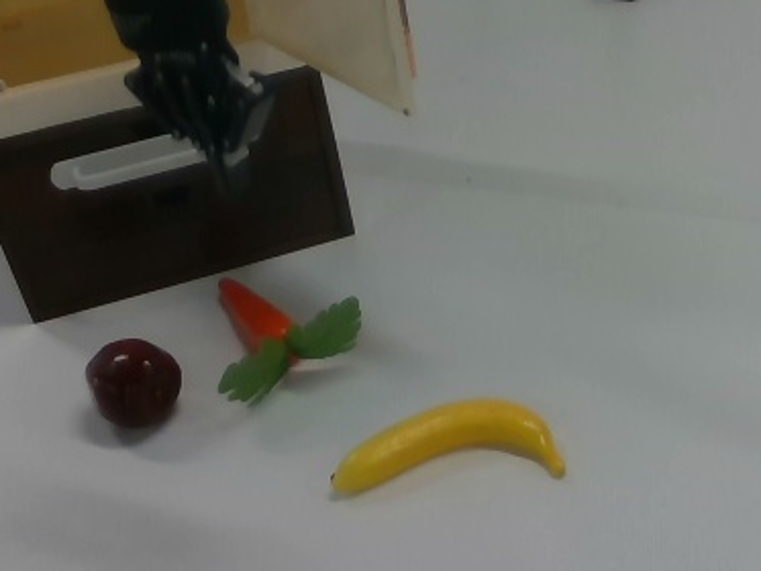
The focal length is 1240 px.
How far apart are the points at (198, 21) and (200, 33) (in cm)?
0.8
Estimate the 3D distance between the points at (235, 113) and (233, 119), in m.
0.007
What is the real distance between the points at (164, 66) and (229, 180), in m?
0.093
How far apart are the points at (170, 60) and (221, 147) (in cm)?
6.9
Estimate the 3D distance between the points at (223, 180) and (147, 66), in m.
0.094
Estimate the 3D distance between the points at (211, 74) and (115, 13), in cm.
7.1
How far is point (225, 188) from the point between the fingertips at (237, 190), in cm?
1.4
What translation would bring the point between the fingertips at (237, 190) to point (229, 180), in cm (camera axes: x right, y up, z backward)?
-0.3, 0.7, 1.7
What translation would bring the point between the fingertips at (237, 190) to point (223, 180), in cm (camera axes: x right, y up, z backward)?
-0.7, 0.7, 1.7
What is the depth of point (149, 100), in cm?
87.5
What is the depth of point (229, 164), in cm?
87.3
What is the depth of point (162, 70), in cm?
83.7
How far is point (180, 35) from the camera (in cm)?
79.3
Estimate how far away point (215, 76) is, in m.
0.815
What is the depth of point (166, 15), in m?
0.784
